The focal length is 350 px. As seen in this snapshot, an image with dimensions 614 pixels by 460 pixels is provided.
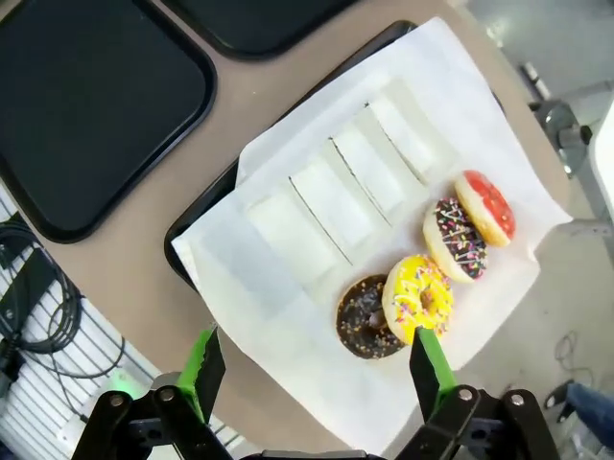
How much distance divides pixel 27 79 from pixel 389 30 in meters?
0.354

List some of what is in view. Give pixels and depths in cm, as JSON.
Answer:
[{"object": "white paper", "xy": [289, 287], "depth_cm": 30.3}]

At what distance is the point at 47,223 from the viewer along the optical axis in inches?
10.03

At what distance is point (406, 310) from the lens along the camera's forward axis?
285 mm

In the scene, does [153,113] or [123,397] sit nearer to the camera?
[123,397]

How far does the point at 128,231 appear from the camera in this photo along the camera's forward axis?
0.281m

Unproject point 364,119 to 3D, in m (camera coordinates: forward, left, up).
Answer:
(0.284, -0.053, 0.104)

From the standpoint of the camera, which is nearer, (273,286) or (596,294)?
(273,286)

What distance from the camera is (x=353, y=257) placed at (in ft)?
1.016

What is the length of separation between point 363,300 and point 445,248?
0.281ft

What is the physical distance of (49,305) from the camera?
1.373ft

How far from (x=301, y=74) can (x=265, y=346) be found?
24.5 cm

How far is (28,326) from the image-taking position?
1.327 feet

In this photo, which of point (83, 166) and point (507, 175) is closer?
point (83, 166)

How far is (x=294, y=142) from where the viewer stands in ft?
0.888

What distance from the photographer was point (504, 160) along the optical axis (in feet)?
1.031

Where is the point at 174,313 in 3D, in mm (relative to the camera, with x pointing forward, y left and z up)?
(299, 116, -66)

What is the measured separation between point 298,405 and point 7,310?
1.498ft
